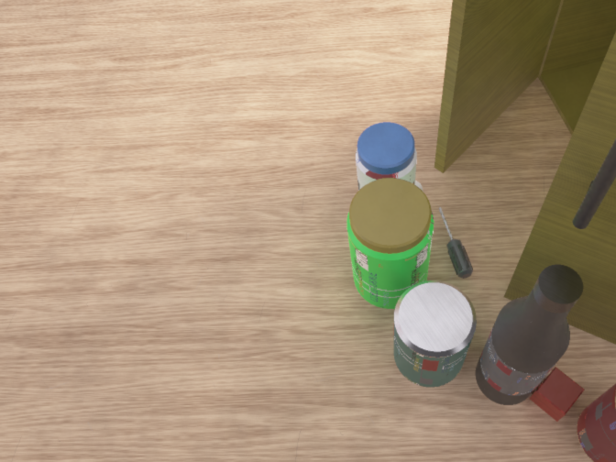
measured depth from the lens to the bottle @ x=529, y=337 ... 44.8 cm
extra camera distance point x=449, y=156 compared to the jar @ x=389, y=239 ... 17.8 cm
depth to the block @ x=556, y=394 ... 55.2 cm
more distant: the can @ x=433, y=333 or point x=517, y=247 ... Point x=517, y=247
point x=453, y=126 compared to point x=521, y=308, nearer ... Point x=521, y=308
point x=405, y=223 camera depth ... 53.5 cm
